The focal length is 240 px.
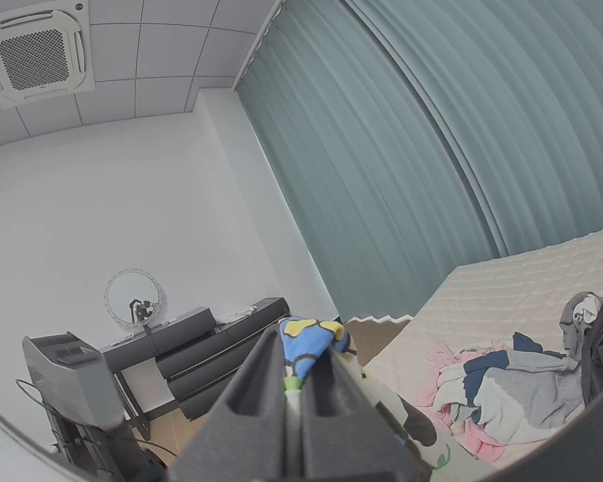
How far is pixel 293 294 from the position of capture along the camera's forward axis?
2228 mm

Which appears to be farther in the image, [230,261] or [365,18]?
[230,261]

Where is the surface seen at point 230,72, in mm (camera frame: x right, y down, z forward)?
(-789, -1852, 2137)

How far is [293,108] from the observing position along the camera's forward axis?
6.223 feet

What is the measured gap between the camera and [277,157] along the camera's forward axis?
2.288 meters

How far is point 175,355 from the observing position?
1564 millimetres

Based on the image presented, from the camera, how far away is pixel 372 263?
190.7 centimetres

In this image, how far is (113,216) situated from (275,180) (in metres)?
1.653

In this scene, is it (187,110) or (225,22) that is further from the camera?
(187,110)

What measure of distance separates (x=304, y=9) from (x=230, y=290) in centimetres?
261.4

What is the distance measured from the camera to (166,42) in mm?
1385

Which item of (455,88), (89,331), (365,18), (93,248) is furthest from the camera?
(93,248)

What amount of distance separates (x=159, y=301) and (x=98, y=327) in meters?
0.573

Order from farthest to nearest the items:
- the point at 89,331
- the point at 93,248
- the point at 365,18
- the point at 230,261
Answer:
1. the point at 230,261
2. the point at 93,248
3. the point at 89,331
4. the point at 365,18

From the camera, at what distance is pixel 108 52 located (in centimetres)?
115.7

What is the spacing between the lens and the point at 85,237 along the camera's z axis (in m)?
1.590

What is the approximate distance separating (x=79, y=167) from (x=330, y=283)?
9.026ft

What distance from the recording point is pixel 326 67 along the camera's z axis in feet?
4.837

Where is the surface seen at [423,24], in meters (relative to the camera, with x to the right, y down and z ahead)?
(0.723, -1.175, 0.904)

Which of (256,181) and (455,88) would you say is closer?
(455,88)

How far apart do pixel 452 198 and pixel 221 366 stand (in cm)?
200.1

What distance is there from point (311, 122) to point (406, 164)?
0.882 m

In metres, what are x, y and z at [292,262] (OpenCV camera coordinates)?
(-0.085, 0.210, 2.296)
